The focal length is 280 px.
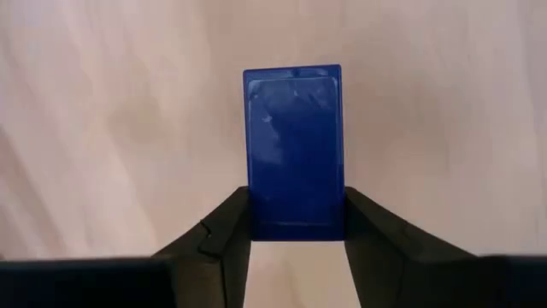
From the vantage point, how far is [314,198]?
91 mm

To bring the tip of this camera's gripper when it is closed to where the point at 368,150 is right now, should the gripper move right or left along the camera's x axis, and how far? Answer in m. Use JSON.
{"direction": "right", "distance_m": 0.040}

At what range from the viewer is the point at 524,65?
120mm

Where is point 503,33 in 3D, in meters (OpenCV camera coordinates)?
(0.100, -0.051, 0.119)

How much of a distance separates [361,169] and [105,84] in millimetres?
169

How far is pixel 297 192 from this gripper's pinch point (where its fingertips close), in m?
0.02

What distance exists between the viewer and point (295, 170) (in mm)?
92

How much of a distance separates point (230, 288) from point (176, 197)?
0.13 meters

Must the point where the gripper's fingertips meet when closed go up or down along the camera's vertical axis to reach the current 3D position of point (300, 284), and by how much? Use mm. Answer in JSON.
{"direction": "down", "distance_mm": 68}

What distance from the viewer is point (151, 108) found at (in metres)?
0.17

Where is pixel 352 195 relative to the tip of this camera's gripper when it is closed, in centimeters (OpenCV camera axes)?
(1.7, -0.4, -1.3)

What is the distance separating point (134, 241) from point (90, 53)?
13.6 cm

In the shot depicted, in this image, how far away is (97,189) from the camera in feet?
0.68

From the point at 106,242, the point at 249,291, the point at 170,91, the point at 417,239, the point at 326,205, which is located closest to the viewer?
the point at 417,239

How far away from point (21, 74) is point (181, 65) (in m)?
0.13

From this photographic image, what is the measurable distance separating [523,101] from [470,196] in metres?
0.05

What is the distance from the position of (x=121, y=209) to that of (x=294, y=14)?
0.18 metres

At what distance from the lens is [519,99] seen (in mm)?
124

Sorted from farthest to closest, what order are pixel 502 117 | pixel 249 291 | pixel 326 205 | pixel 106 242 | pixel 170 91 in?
pixel 106 242 > pixel 249 291 > pixel 170 91 > pixel 502 117 > pixel 326 205

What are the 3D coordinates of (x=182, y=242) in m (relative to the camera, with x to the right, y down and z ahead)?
(-0.021, 0.021, 0.064)

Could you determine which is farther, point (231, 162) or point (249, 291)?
point (249, 291)

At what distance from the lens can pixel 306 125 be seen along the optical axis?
90mm

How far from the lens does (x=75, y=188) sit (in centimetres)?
21.2

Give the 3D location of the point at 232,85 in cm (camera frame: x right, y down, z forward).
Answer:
(-2.3, -3.8, 15.7)

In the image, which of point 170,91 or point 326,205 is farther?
point 170,91

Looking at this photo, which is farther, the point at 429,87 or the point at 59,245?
the point at 59,245

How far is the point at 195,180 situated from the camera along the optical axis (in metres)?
0.18
